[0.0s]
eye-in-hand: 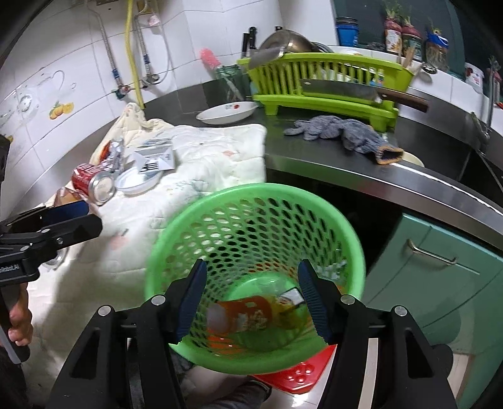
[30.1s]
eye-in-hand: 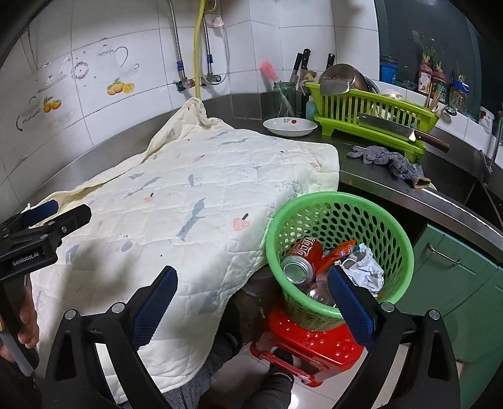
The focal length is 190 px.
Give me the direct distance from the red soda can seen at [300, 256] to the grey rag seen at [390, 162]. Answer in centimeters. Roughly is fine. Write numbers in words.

thirty-five centimetres

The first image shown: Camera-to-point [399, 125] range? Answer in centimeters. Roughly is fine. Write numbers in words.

thirty-nine centimetres

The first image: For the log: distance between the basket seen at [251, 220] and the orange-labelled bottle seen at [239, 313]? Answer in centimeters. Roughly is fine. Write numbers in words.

seventeen centimetres

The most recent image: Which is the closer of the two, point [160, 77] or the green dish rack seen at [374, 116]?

the green dish rack seen at [374, 116]

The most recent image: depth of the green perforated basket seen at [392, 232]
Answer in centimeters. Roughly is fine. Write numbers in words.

thirty-one centimetres

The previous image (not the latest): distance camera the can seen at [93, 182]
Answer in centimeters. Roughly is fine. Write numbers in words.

twenty-five centimetres

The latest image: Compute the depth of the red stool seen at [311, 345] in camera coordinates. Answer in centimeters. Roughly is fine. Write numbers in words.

thirty-seven centimetres

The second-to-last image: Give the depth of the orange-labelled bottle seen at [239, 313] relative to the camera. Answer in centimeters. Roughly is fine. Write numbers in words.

twenty-nine centimetres

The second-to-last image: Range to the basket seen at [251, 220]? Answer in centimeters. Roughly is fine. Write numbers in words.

thirty-five centimetres

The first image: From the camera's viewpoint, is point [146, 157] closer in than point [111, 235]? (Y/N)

N

